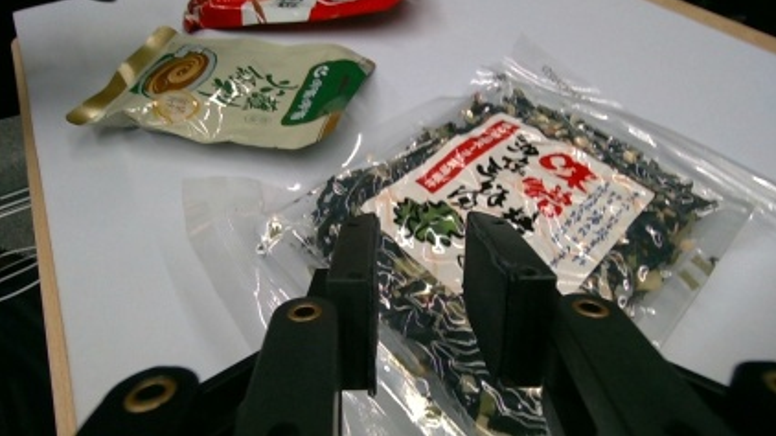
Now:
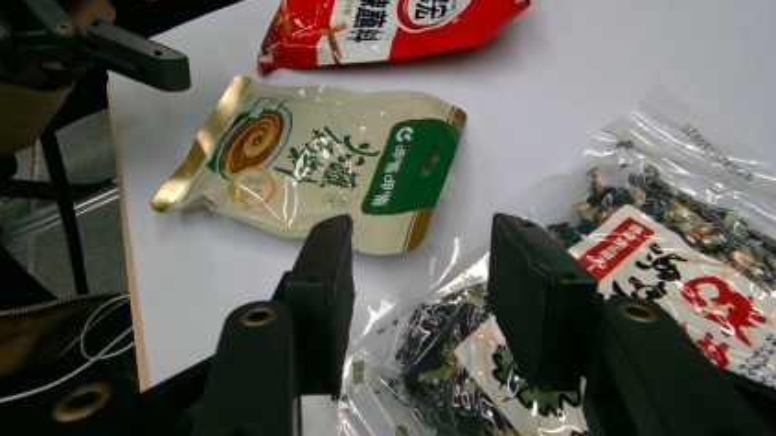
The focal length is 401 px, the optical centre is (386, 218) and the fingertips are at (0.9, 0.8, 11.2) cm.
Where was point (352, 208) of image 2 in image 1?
[273, 124]
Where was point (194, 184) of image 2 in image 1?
[115, 103]
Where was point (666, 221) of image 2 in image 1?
[529, 123]
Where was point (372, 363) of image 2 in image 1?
[287, 223]
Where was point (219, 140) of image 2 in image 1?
[142, 72]
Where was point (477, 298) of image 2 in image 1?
[381, 172]
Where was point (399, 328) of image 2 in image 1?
[313, 197]
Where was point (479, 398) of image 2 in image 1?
[381, 236]
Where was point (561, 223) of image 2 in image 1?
[450, 123]
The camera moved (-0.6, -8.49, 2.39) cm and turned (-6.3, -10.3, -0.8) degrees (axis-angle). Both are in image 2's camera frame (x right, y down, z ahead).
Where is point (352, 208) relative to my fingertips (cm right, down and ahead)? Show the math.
In image 1: (273, 124)
Lens distortion: small
With the camera's turn undone = (273, 124) rotated by (6.3, 10.3, 0.8) degrees = (347, 79)
Parallax in y = 79 - 208 = -129 px
Pixels from centre = 79 - 218 = -139 px
Depth = (focal length × move down - pixels from centre × move ahead) / parallax = (401 × (-8.49) - (-139) × 2.39) / (-129) = (-3404.49 - (-332.21)) / (-129) = -3072.28 / (-129) = 23.8 cm
Right of the camera = (x - centre x) × depth / focal length = (352 - 386) × 23.8 / 401 = -2.0 cm
Down from the camera = (y - centre y) × depth / focal length = (208 - 218) × 23.8 / 401 = -0.6 cm
From the fingertips = (right, down, depth) - fingertips = (-2.0, -0.6, 23.8) - (0.9, 0.8, 11.2) = (-2.9, -1.4, 12.6) cm
Is that point where the fingertips would close? no
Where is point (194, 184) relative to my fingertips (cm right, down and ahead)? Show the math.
In image 1: (115, 103)
Lens distortion: small
With the camera's turn undone = (115, 103) rotated by (6.3, 10.3, 0.8) degrees = (204, 64)
Parallax in y = 64 - 184 = -120 px
Pixels from centre = 64 - 218 = -154 px
Depth = (focal length × move down - pixels from centre × move ahead) / parallax = (401 × (-8.49) - (-154) × 2.39) / (-120) = (-3404.49 - (-368.06)) / (-120) = -3036.43 / (-120) = 25.3 cm
Right of the camera = (x - centre x) × depth / focal length = (194 - 386) × 25.3 / 401 = -12.1 cm
Down from the camera = (y - centre y) × depth / focal length = (184 - 218) × 25.3 / 401 = -2.1 cm
From the fingertips = (right, down, depth) - fingertips = (-12.1, -2.1, 25.3) - (0.9, 0.8, 11.2) = (-13.0, -2.9, 14.1) cm
Is that point where the fingertips would close? no
